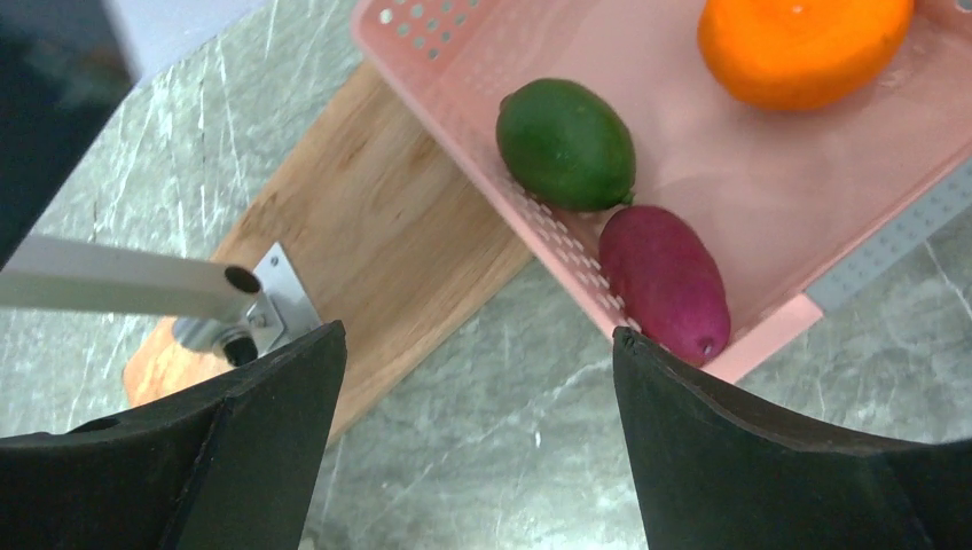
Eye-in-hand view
[request] Where in the image do you see the pink basket, and how far from the camera (in inches)? Format: JSON
[reply] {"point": [802, 218], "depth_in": 9.8}
[request] Left or right: where is the green fruit @ (565, 144) relative to the jaws? Format: JSON
[reply] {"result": "right"}
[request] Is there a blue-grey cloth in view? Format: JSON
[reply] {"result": false}
